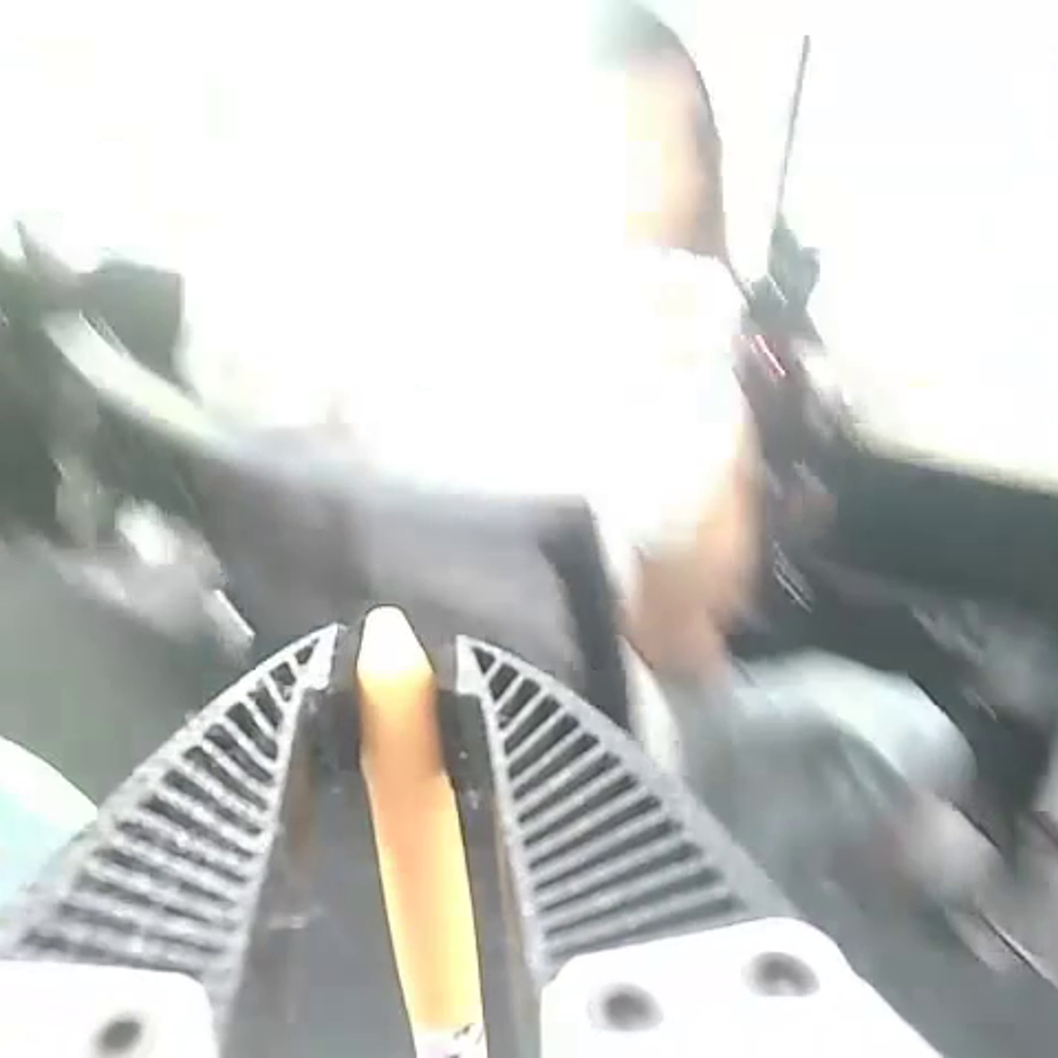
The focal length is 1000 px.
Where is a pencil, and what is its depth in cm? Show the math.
Pixel: (413, 860)
Endpoints: (375, 841), (460, 827)
Apparent size = sqrt((460 - 375)**2 + (841 - 827)**2) = 86 px
Actual size ~ 1.2 cm
Distance from the camera = focal length * actual size / apparent size = 1000 * 1.2 / 86 = 14.0 cm
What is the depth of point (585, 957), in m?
0.081
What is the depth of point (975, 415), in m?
1.241
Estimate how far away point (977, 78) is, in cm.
114.7
